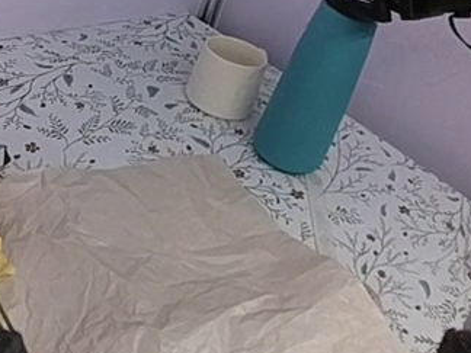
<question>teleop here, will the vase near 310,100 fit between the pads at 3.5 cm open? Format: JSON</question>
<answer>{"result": false}</answer>
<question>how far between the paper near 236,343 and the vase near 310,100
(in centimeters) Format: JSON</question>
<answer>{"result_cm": 29.6}</answer>
